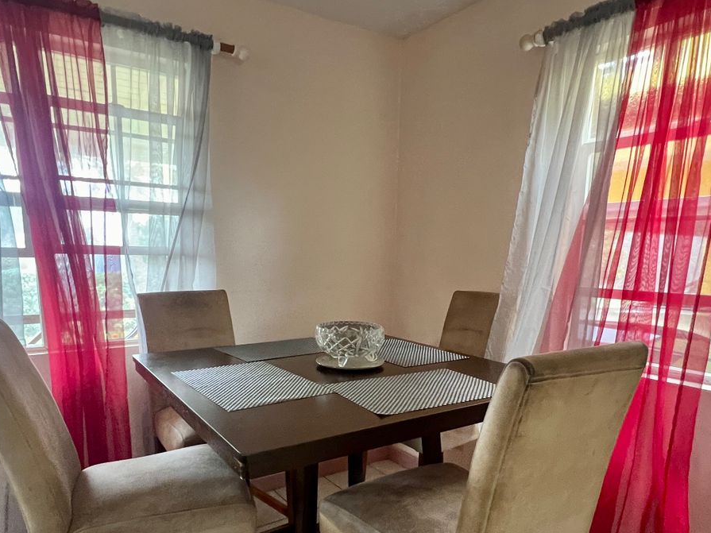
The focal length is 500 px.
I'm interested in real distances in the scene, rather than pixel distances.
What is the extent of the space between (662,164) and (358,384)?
118 cm

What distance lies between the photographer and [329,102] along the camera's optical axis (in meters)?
2.73

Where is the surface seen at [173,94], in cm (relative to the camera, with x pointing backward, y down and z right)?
(-219, -67, -74)

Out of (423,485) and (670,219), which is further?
(670,219)

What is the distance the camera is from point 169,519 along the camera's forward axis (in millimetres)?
1095

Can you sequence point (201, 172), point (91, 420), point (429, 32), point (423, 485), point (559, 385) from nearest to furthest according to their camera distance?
point (559, 385), point (423, 485), point (91, 420), point (201, 172), point (429, 32)

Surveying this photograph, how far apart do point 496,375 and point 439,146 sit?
4.98ft

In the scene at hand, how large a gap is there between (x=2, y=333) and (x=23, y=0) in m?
1.29

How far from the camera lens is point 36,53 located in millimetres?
1915

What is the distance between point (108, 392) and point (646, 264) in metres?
2.02

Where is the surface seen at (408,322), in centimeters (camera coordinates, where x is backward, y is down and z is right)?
(-283, 34, 31)

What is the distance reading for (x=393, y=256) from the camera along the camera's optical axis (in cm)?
296

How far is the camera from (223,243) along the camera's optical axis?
241 centimetres

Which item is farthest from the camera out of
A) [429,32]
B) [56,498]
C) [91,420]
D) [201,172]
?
[429,32]

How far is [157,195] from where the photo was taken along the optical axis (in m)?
2.13

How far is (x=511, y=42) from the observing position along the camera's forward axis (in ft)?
7.69

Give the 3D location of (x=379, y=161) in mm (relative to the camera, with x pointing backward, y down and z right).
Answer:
(-2911, -548, 135)

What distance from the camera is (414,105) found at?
288cm

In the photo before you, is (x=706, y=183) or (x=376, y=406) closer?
(x=376, y=406)

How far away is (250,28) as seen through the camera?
249 cm

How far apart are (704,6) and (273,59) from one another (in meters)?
1.71

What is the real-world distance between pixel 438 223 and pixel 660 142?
3.83ft
